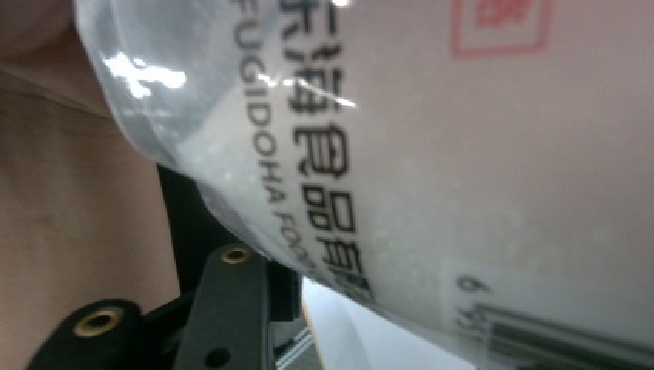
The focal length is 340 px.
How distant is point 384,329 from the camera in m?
0.278

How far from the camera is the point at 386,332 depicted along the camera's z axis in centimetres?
27.4
